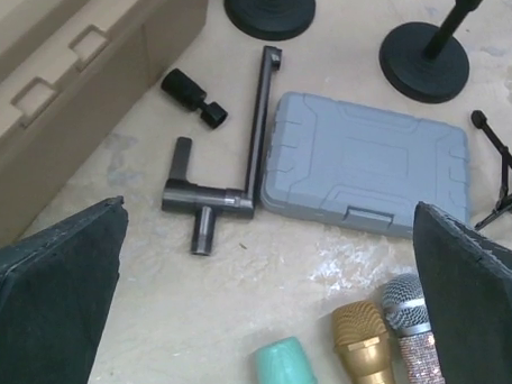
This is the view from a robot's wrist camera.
**Question:** As the wrist camera sees it, which direction, right or left, takes the gripper away from contact with the gold microphone near (363, 348)?
[A] right [B] left
**Answer:** B

**Question:** When the gripper slides sideways to push the grey microphone near (402, 298), which side of the gripper leads, left or right, from the camera's view?
[A] left [B] right
**Answer:** B

